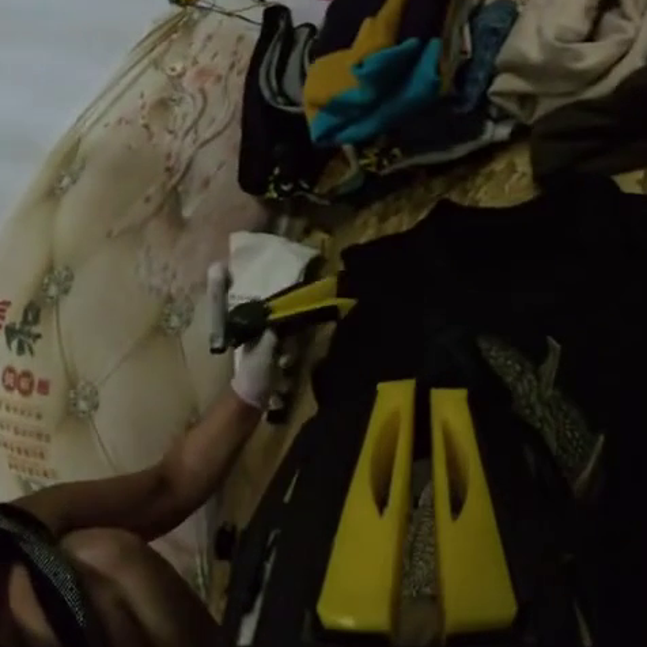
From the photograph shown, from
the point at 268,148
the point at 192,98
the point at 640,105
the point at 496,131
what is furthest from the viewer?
the point at 192,98

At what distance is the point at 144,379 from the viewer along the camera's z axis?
4.471 feet

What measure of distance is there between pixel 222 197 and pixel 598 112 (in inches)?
48.36

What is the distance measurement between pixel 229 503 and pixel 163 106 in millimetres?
1466

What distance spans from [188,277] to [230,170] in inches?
15.87

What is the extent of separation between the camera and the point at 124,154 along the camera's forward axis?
122.3cm

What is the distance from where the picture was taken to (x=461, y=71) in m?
0.541

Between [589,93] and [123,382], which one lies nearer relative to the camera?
[589,93]

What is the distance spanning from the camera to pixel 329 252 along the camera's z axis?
46.01 inches

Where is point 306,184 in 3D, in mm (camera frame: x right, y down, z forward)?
(-55, -371, 1017)

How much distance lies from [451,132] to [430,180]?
0.648ft

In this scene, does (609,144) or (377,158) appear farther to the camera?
(377,158)

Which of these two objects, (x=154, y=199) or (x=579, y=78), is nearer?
(x=579, y=78)

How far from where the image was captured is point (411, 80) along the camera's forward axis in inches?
20.03

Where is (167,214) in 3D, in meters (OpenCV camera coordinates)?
(-0.548, -0.390, 1.305)

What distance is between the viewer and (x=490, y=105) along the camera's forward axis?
562 mm

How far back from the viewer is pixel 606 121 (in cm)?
36.1

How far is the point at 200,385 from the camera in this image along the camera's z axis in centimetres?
145.4

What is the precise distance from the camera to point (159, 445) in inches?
55.59

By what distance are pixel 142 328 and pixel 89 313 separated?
20.0 centimetres

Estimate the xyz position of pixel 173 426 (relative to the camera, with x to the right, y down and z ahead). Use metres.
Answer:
(-0.598, 0.368, 1.427)

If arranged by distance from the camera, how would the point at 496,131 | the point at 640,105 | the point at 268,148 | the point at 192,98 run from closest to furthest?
the point at 640,105 → the point at 496,131 → the point at 268,148 → the point at 192,98

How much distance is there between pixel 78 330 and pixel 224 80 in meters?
0.996
